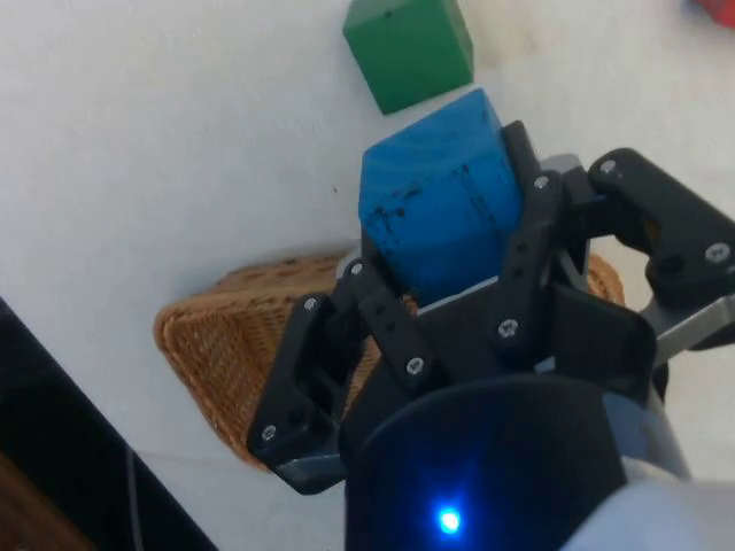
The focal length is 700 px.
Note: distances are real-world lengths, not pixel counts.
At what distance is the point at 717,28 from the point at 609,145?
3.19 inches

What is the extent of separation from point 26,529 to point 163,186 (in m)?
0.555

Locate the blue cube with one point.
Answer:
(442,211)

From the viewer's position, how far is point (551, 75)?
1.286ft

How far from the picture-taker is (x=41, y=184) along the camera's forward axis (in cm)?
47.7

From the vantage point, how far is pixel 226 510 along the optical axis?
2.340 feet

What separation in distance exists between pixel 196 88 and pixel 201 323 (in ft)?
0.530

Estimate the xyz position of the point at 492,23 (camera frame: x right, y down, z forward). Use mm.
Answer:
(66, -142, 377)

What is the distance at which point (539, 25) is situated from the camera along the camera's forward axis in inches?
14.77

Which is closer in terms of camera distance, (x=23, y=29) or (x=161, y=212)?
(x=23, y=29)

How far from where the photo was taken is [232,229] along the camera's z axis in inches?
19.05

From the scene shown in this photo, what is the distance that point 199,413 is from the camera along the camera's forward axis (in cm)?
61.9

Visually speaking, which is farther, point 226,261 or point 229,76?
point 226,261

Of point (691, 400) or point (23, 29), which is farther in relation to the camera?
point (691, 400)

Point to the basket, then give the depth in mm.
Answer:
[225,350], 517 mm

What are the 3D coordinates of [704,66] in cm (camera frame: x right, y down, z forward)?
(18.0, -11.9, 37.9)

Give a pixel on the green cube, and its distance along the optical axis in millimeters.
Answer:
[410, 48], 341 millimeters

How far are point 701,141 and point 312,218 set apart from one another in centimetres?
24.2

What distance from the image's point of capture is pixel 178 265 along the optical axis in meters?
0.511

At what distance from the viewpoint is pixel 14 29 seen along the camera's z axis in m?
0.408
